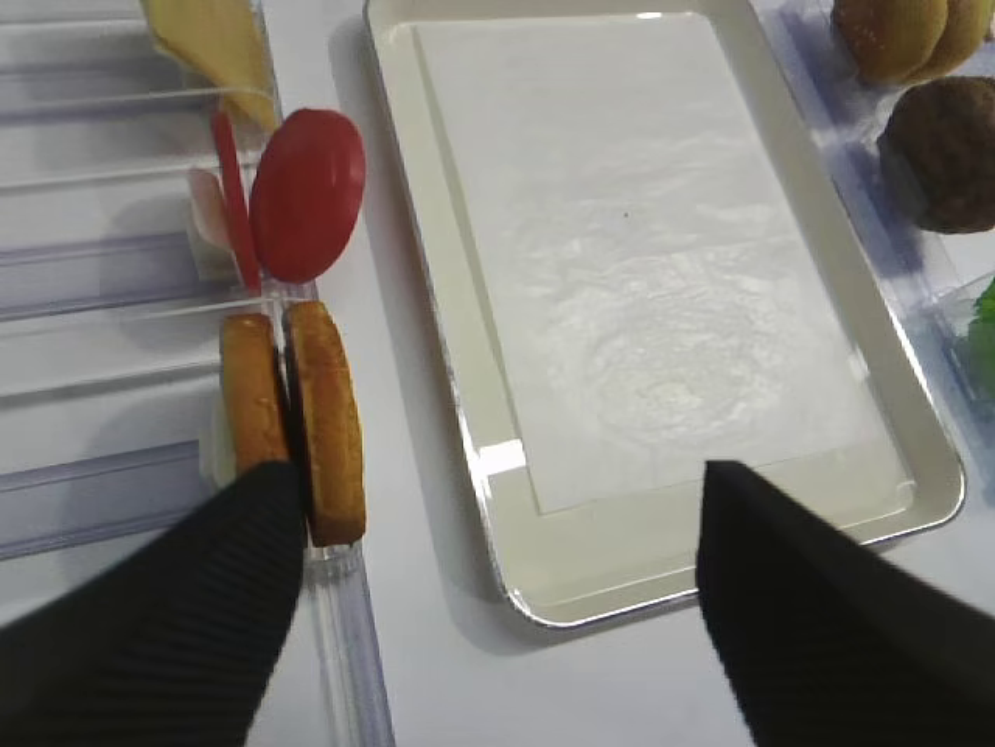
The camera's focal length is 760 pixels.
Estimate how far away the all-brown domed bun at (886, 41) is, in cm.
45.3
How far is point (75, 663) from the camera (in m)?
0.07
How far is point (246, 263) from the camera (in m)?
0.33
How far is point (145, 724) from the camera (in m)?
0.07
